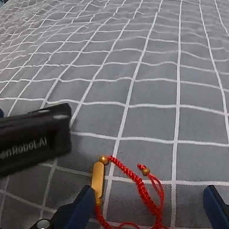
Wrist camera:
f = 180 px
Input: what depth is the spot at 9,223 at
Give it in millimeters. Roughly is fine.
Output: Looks like 118mm.
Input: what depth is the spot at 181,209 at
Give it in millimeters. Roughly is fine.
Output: Looks like 108mm.
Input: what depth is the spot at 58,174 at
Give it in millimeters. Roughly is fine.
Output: Looks like 140mm.
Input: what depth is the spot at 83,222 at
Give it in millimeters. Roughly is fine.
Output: Looks like 86mm.
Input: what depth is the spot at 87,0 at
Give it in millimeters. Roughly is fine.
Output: Looks like 478mm.
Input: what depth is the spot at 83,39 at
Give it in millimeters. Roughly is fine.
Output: Looks like 300mm.
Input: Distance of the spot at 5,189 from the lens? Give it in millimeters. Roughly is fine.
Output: 138mm, roughly.
